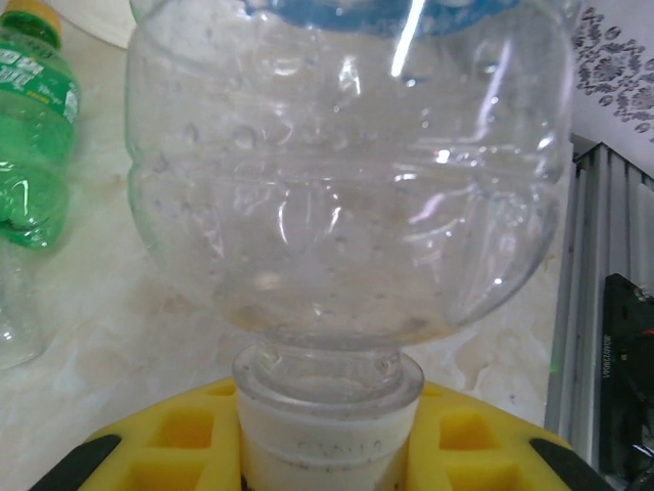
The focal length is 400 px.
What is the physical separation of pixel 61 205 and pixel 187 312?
3.58 inches

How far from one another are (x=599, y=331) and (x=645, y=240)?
171mm

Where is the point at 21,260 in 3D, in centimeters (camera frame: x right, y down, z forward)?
(-16.9, 0.6, 22.5)

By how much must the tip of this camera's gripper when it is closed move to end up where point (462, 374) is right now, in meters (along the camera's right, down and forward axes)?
(0.105, 0.060, 0.205)

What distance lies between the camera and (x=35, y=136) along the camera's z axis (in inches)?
7.98

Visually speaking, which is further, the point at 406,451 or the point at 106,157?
the point at 106,157

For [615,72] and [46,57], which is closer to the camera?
[46,57]

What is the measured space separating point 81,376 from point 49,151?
0.119 meters

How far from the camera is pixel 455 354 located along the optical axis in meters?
0.305

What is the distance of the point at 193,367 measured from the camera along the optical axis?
23.4cm

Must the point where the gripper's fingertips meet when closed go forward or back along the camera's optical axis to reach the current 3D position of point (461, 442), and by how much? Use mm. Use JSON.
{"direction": "back", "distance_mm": 23}

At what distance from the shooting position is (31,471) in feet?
0.620

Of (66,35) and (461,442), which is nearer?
(461,442)

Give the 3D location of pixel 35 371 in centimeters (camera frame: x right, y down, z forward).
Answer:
(-14.7, 6.4, 20.6)

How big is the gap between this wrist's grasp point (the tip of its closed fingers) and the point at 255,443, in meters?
0.036

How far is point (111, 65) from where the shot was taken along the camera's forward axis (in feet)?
0.991

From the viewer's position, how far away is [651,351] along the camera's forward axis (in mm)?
336

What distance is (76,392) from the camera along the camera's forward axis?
0.684 feet

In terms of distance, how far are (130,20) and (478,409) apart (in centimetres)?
33.5

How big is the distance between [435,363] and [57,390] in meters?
0.238

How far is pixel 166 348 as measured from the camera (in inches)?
9.19

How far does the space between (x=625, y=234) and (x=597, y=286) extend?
0.351 ft

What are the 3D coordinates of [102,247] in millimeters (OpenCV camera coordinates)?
(-133, -1, 244)

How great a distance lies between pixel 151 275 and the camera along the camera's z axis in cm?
24.8

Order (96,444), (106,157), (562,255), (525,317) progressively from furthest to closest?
1. (562,255)
2. (525,317)
3. (106,157)
4. (96,444)

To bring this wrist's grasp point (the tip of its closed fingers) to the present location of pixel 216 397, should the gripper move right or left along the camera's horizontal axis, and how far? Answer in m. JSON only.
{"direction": "left", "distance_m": 0.021}

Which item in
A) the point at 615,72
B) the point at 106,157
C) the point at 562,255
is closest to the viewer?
the point at 106,157
